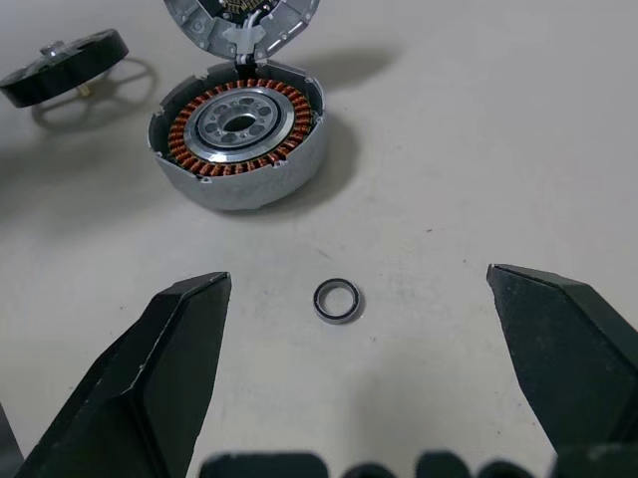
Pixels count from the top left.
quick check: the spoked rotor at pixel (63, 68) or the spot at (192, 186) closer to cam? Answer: It looks like the spot at (192, 186) is nearer.
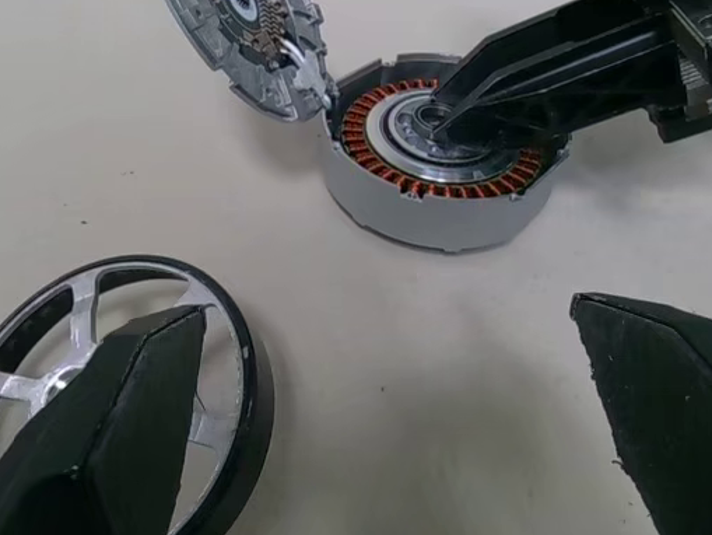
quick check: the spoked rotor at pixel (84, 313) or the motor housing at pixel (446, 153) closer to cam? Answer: It looks like the spoked rotor is nearer.
